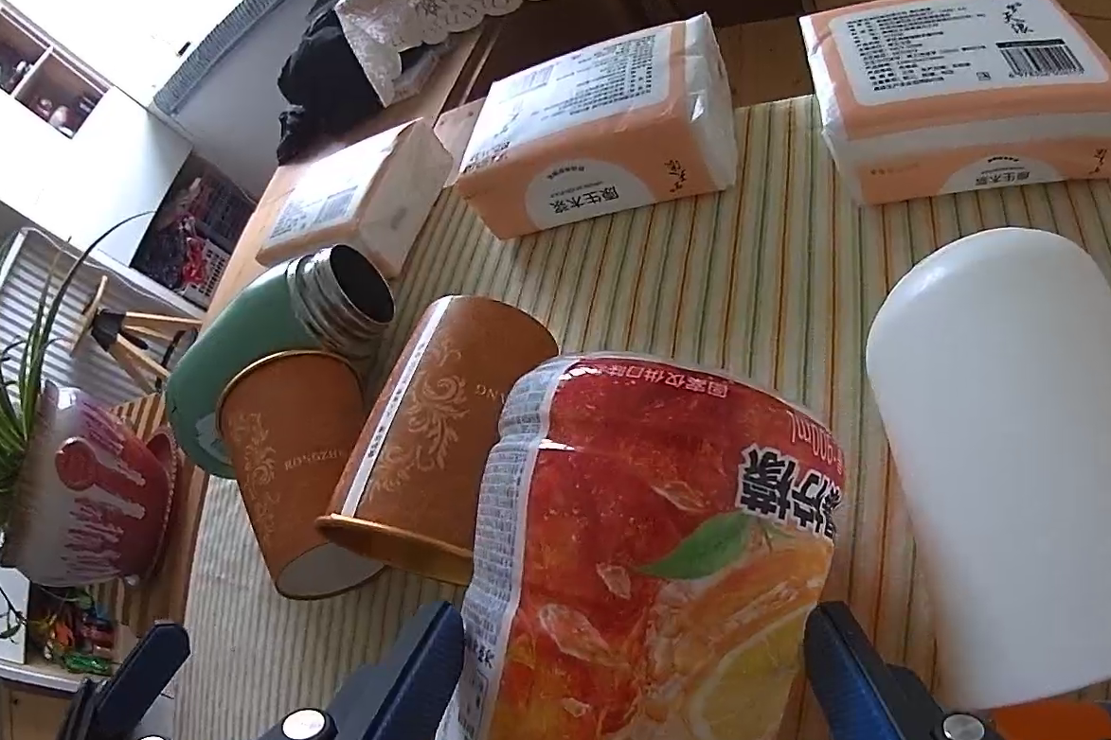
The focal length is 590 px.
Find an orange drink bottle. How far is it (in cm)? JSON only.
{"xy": [657, 603], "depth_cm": 10.0}
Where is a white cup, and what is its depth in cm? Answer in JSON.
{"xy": [1046, 480], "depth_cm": 8.8}
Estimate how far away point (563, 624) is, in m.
0.100
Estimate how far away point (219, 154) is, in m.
1.771
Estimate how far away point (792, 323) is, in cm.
19.2
